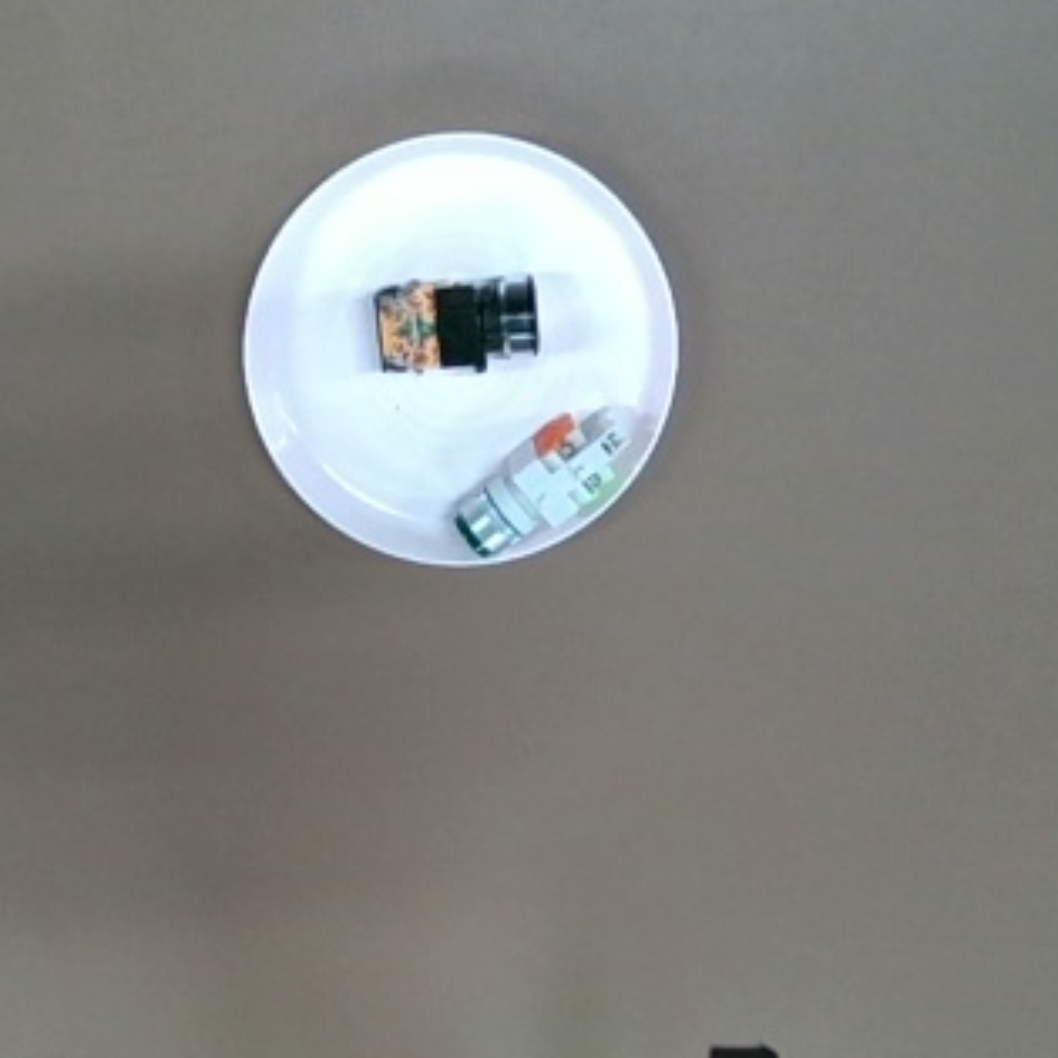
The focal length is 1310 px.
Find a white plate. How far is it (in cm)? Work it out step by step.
Pixel: (377, 448)
Opposite edges: (246, 350), (676, 350)
Size in the image = 676 - 246 = 430 px
Real size: about 18.5 cm
Distance from the camera = focal length * real size / size in the image = 1310 * 18.5 / 430 = 56.4 cm
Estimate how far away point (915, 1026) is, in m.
0.696
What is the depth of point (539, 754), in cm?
64.1
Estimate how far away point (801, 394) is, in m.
0.574
